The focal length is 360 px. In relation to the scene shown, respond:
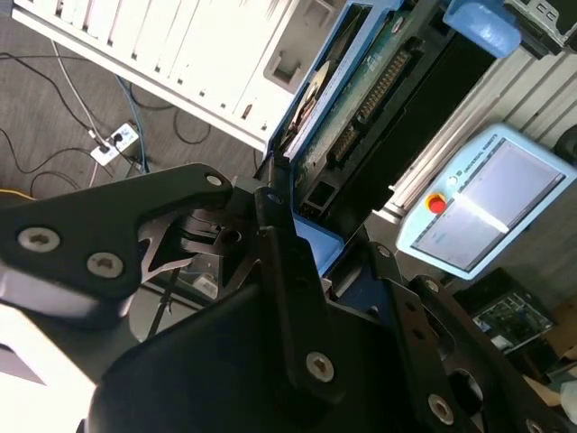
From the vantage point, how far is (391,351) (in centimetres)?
8.3

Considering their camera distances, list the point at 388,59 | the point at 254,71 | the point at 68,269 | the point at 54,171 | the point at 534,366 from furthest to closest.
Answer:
the point at 534,366 > the point at 54,171 > the point at 254,71 > the point at 388,59 > the point at 68,269

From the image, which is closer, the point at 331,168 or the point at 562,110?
the point at 331,168

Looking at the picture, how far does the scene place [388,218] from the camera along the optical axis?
738 millimetres

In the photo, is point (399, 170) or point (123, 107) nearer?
point (399, 170)

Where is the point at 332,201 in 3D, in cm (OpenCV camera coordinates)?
(1.6, -0.5, 12.9)

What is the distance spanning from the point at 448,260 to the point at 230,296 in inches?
30.09

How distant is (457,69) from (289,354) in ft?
0.308

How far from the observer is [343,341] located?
81mm

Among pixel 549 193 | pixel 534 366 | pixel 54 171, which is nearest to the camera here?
pixel 549 193

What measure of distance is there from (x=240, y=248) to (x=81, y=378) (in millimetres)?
59

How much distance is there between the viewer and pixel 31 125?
150.2 cm

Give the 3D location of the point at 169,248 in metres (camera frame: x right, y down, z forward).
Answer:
(-0.034, 0.010, 0.102)

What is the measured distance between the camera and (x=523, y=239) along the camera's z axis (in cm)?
179.8

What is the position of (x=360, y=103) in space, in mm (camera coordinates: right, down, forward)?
(24, -37, 118)

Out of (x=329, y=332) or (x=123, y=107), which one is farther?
(x=123, y=107)

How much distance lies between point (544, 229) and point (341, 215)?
2.069 m

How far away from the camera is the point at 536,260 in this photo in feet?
6.139

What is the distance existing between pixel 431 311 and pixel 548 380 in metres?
2.505

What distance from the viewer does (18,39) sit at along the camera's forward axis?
133.0 centimetres

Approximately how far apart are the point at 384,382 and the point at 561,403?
266.7 centimetres

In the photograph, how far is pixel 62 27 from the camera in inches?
21.73

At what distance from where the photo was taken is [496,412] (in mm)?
84
